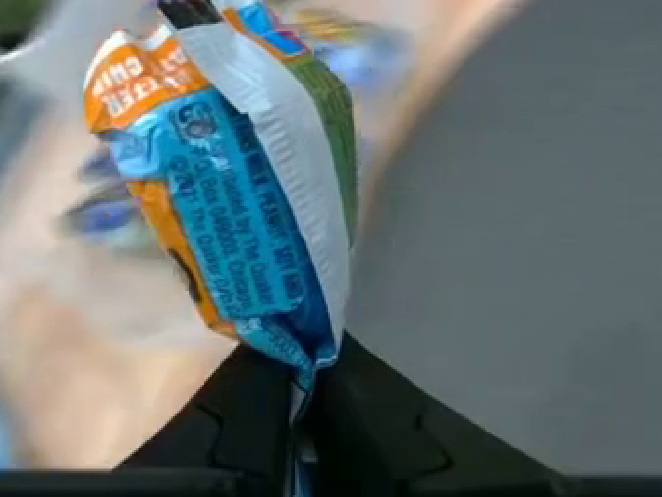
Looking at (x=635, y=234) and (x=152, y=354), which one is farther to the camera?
(x=152, y=354)

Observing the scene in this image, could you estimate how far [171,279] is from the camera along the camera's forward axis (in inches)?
11.74

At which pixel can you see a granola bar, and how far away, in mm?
(240,177), 80 mm

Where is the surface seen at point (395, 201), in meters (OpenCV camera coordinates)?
(0.026, -0.020, 0.269)

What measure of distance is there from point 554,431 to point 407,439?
175 millimetres

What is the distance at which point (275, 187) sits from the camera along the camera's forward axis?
80 millimetres

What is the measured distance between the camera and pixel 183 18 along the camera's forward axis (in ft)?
0.28

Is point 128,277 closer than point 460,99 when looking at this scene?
No

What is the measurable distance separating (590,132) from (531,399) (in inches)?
3.94

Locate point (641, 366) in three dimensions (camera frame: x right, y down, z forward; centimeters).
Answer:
(9.9, 3.8, 22.1)

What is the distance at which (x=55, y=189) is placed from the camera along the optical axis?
34.8 centimetres

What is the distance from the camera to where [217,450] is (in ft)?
0.20

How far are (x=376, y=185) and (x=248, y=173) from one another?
198 mm

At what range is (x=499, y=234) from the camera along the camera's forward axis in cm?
24.9

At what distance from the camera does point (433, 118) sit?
0.27m

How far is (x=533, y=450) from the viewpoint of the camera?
0.739 ft

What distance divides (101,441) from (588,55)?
265mm
